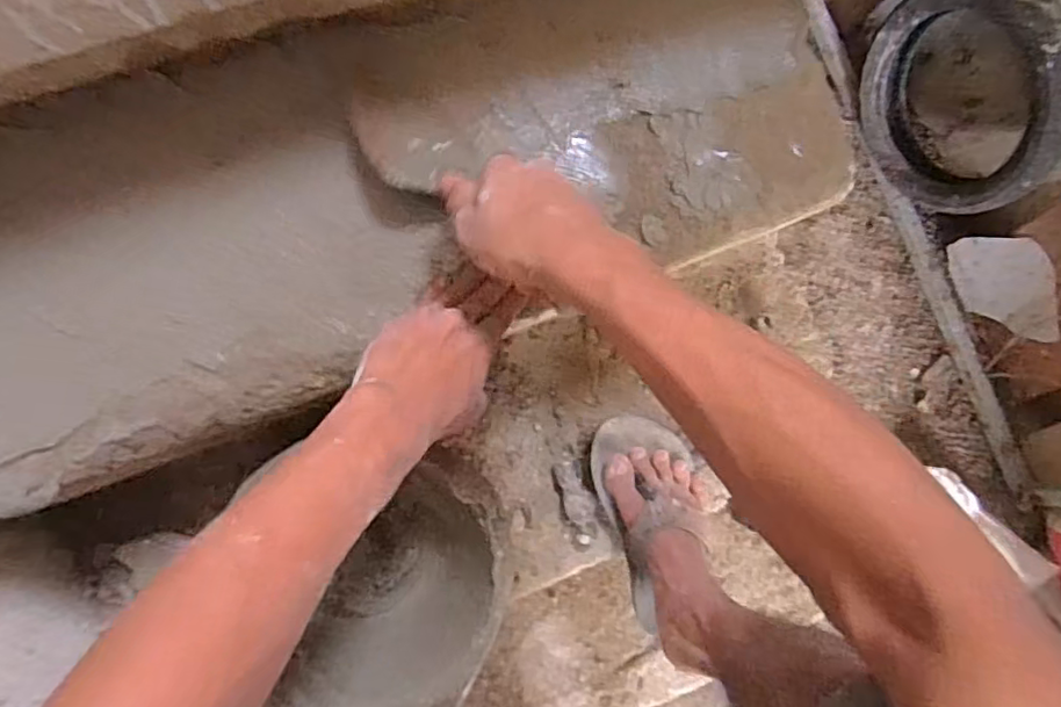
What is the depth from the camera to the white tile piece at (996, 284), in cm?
158.1
